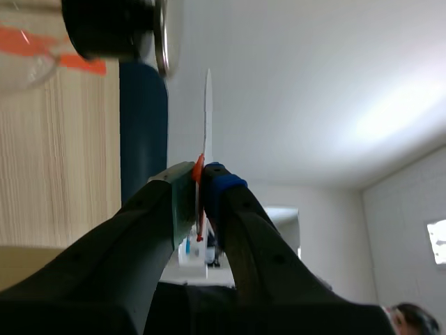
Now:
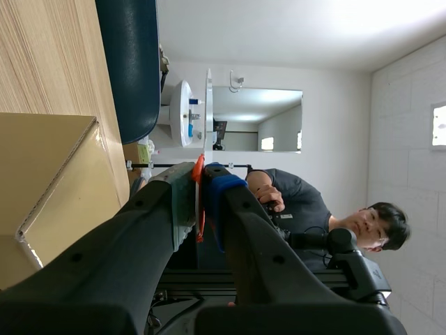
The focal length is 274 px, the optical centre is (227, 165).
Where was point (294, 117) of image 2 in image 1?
[291, 233]
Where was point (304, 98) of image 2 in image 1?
[300, 215]
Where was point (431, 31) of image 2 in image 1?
[405, 157]
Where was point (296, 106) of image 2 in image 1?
[292, 222]
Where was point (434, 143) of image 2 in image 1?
[437, 261]
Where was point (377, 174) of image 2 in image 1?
[386, 295]
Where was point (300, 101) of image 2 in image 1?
[296, 218]
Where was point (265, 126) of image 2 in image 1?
hidden
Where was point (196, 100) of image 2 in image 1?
hidden
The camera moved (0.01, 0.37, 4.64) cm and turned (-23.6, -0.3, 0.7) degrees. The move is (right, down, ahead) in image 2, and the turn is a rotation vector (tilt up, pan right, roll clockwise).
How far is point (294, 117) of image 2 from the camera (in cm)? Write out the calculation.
In image 1: (291, 233)
Lens distortion: small
Without the rotation = (291, 233) rotated by (23.6, 0.3, -0.7) degrees = (292, 118)
Disparity in x = 292 - 294 = -2 px, too small to triangulate
Estimated depth ≈ 275.1 cm
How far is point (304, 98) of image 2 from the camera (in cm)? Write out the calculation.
In image 1: (300, 215)
Lens distortion: small
Without the rotation = (300, 215) rotated by (23.6, 0.3, -0.7) degrees = (302, 99)
Disparity in x = 302 - 304 = -2 px, too small to triangulate
Estimated depth ≈ 260.0 cm
